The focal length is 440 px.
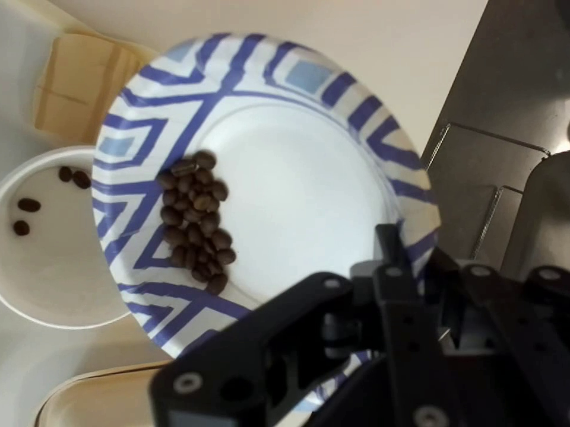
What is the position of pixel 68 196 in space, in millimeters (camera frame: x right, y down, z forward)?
(-147, -12, 311)

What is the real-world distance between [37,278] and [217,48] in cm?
17.8

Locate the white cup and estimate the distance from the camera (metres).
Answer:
(54, 285), 0.258 metres

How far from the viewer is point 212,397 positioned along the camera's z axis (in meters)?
0.085

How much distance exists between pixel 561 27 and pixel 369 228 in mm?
2396

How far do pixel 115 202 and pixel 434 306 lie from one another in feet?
0.484

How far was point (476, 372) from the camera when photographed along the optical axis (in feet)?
0.293

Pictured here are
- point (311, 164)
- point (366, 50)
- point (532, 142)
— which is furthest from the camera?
point (532, 142)

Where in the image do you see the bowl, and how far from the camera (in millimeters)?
(303,196), 203 millimeters

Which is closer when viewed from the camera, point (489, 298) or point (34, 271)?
point (489, 298)

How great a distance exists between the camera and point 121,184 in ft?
0.665

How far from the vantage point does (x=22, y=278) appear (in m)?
0.238

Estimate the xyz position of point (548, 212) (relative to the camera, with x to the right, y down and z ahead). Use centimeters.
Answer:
(84.5, -0.3, 133.9)

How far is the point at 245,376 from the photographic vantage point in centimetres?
8.9

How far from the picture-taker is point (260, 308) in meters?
0.112

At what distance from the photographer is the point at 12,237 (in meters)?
0.290

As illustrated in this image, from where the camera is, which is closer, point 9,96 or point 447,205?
point 9,96

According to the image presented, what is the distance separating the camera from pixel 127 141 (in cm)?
19.3

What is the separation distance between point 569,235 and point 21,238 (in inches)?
63.59
